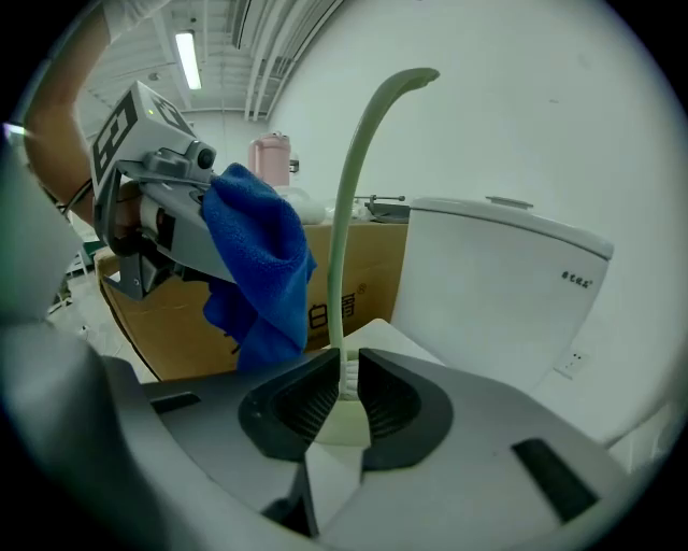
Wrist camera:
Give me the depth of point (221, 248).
6.8 cm.

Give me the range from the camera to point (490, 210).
18.9 cm.

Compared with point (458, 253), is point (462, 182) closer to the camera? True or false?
False.

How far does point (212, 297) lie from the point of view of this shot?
10.0 cm.

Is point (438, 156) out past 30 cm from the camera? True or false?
True.

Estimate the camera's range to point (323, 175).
108.5 cm.

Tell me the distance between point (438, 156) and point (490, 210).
38.3 cm.

